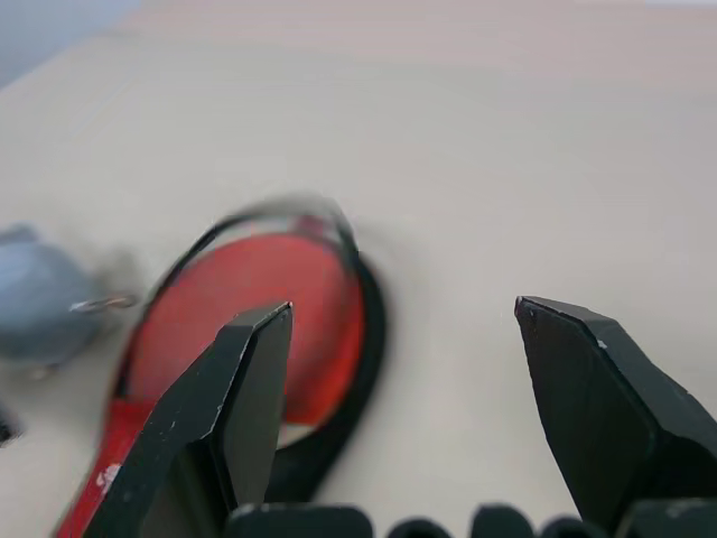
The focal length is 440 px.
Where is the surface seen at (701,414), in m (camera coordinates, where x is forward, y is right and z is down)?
(0.061, 0.048, 0.020)

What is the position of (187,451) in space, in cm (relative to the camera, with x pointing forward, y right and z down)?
(5.8, -2.2, 2.4)

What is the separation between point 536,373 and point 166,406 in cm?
7.2

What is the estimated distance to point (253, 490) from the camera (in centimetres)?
7.3

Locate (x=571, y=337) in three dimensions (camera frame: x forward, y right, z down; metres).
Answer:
(0.078, 0.039, 0.012)

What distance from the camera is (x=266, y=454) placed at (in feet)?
0.263

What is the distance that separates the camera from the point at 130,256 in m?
0.352

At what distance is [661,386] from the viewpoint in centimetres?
6.4

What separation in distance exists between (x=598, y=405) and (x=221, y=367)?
0.198 ft

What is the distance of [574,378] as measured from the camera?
0.253 feet

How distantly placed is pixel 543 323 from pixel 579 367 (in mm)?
16

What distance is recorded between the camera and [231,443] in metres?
0.064

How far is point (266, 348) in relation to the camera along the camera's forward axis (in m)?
0.081

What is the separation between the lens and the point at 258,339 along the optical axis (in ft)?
0.250

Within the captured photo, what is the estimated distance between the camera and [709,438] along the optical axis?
5.7 cm
